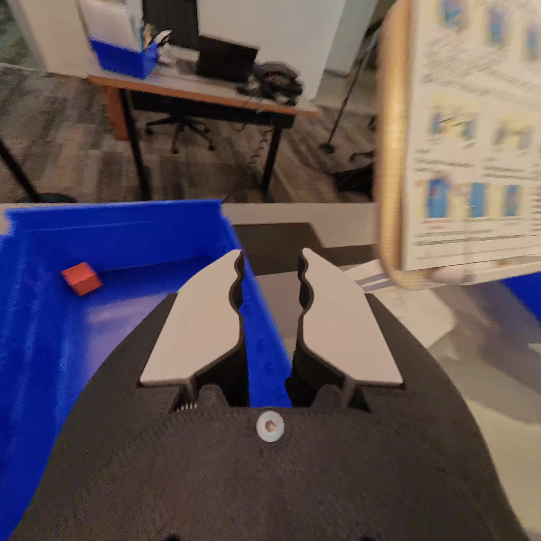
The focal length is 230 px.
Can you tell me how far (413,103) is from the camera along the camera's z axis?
17.3 cm

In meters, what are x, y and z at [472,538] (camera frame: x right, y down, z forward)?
(0.032, 0.042, 0.036)

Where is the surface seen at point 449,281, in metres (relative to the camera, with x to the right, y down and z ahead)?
(0.161, 0.010, 0.203)

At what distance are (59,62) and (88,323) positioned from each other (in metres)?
4.043

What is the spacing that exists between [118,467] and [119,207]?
0.277m

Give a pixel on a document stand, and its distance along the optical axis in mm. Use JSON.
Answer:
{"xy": [468, 131], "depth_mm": 199}

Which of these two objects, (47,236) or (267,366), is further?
(47,236)

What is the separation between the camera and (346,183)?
2545mm

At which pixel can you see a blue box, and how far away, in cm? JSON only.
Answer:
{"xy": [117, 240], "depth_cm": 28.4}

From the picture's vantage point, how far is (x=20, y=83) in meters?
2.329

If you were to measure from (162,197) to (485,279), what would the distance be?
2028mm

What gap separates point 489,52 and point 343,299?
0.276m

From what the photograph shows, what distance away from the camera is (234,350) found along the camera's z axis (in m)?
0.070

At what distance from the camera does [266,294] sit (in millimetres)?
354

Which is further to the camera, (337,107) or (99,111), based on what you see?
(337,107)

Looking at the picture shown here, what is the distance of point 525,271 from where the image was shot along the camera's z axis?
0.230 metres

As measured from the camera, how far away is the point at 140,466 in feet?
0.142

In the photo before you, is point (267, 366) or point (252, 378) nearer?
point (267, 366)

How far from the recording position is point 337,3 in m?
3.280
